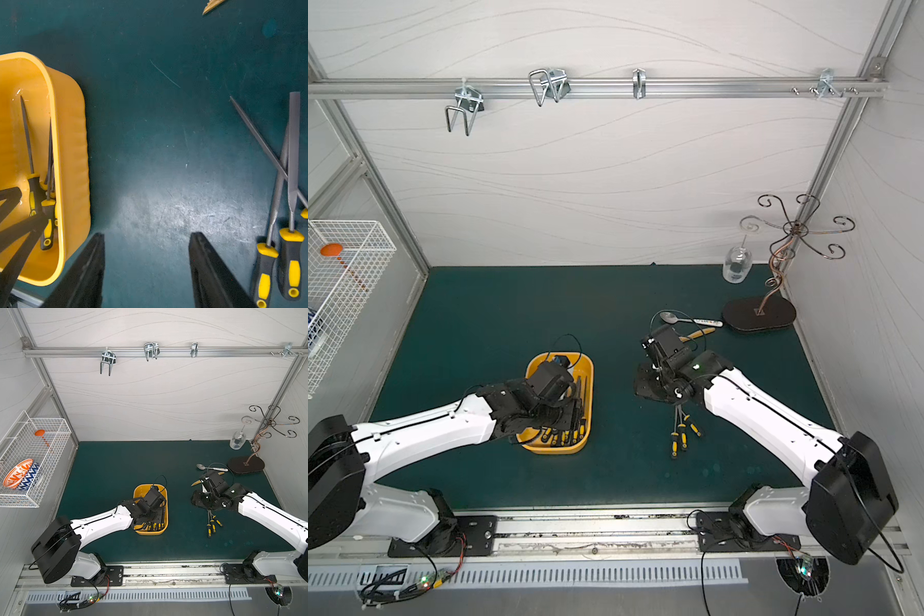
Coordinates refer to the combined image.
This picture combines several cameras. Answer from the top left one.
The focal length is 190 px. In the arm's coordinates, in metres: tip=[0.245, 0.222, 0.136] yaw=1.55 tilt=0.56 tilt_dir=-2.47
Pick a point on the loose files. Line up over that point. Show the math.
Loose files: pixel (293, 148)
Spot straight below the gripper: (181, 183)
Error right in the image ≈ 0.102 m
Error up in the image ≈ 0.041 m
Image right, in the arm's axes = (cos(yaw), sin(yaw)) = (cos(1.55), sin(1.55)) = (0.021, 1.000)
Image up, in the arm's axes = (-sin(yaw), cos(yaw)) = (-1.000, 0.021)
Move = error right × image right + error up × image up = 0.102 × (0.021, 1.000) + 0.041 × (-1.000, 0.021) = (-0.039, 0.103) m
Goal = tip + move = (0.245, 0.222) + (-0.039, 0.103) = (0.206, 0.325) m
Length of the move = √((-0.039)² + 0.103²) = 0.110 m
Lined up before moving (within 0.02 m)? 0.110 ≥ 0.02, so no
